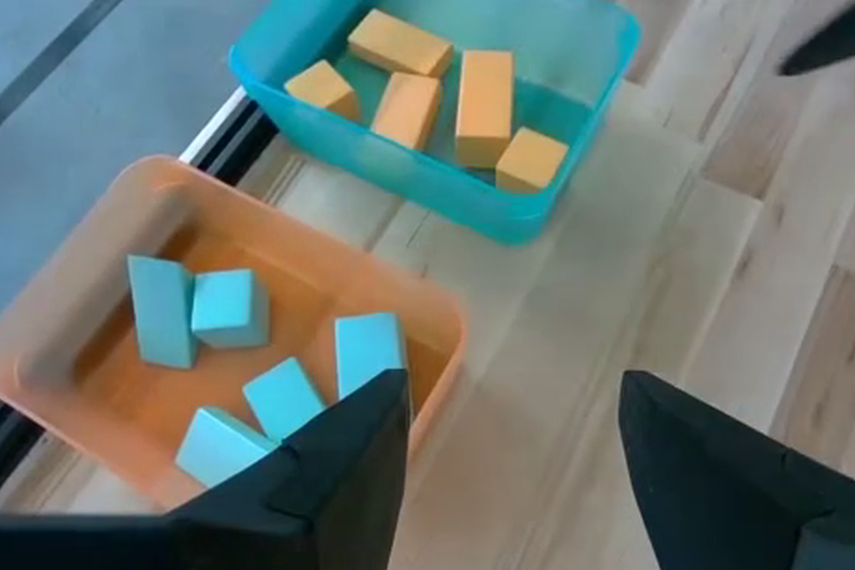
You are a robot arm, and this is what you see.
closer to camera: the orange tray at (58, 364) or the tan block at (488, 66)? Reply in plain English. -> When the orange tray at (58, 364) and the tan block at (488, 66) are compared by distance to the camera, the closer is the orange tray.
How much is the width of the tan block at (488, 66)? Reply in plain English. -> The tan block at (488, 66) is roughly 0.029 metres across.
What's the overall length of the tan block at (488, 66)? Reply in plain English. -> At full length, the tan block at (488, 66) measures close to 0.067 metres.
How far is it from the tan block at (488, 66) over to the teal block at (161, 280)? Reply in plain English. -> The real-world distance between the tan block at (488, 66) and the teal block at (161, 280) is approximately 0.208 metres.
